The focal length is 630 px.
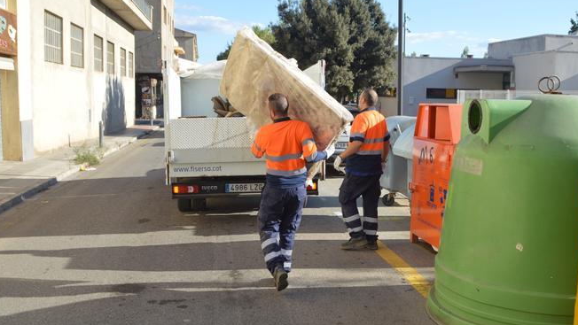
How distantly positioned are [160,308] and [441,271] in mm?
2317

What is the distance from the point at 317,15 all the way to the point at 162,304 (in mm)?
28971

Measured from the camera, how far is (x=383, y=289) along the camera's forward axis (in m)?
5.74

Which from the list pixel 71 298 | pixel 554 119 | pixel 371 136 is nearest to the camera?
pixel 554 119

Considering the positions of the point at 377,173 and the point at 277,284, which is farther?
the point at 377,173

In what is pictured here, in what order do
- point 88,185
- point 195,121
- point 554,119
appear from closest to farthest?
point 554,119, point 195,121, point 88,185

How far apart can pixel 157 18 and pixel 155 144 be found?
25603 millimetres

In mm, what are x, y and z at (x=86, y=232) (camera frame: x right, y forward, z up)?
(-2693, 8482, -933)

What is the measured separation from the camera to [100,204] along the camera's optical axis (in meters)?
10.9

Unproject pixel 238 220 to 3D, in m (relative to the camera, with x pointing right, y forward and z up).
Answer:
(-0.72, 9.10, -0.84)

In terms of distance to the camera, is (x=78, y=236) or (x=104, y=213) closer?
(x=78, y=236)

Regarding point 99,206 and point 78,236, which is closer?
point 78,236

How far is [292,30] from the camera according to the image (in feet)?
110

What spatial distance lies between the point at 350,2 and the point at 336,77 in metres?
4.28

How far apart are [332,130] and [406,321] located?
217 cm

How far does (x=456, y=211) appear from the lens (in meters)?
4.65

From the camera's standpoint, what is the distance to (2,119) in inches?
658

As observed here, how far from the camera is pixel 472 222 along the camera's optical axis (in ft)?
14.6

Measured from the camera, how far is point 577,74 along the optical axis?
3217 cm

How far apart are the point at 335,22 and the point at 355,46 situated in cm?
174

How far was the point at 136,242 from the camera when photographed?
7.82m

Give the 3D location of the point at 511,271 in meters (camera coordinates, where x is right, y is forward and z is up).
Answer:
(1.50, 4.21, -0.74)

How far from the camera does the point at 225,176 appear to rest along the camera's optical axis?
353 inches
